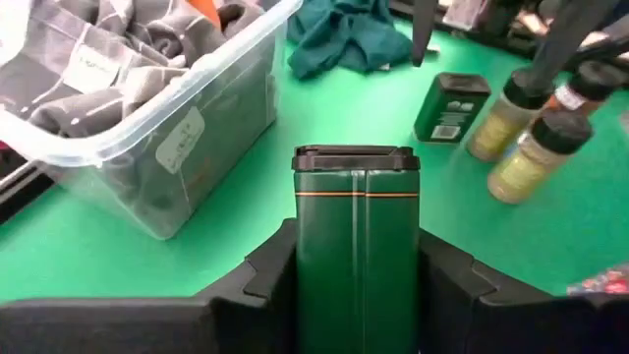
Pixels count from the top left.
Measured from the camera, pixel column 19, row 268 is 27 cm away.
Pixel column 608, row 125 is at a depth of 46 cm.
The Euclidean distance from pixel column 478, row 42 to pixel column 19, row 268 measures 70 cm.
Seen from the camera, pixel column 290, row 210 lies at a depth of 33 cm.
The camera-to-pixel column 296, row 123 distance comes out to 41 cm.
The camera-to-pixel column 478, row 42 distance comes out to 57 cm.
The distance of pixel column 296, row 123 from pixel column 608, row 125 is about 45 cm.
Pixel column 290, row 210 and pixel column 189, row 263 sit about 11 cm from each other.
